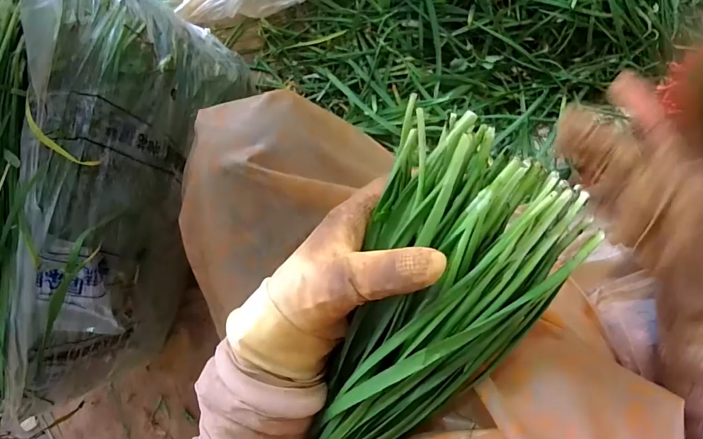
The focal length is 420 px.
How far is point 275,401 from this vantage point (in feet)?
0.743

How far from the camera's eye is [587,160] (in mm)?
257

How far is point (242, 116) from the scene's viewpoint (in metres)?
0.282

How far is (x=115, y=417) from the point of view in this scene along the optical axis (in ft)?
2.434

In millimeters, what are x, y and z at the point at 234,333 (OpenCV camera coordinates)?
(-72, 65, 237)

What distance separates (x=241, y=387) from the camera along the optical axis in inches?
8.89

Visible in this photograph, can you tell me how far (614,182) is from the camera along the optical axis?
24.8 centimetres

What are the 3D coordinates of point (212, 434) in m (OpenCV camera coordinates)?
(-0.100, 0.139, 0.245)

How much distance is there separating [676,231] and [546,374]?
0.415 ft

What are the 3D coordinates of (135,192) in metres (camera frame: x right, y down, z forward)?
(-0.239, -0.038, 0.418)

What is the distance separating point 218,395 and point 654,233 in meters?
0.298

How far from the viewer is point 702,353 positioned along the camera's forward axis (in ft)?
0.640

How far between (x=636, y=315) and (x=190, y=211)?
0.405 meters

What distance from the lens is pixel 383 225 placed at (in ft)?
0.804

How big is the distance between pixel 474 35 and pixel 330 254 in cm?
53.9

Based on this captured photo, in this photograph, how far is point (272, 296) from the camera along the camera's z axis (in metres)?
0.232
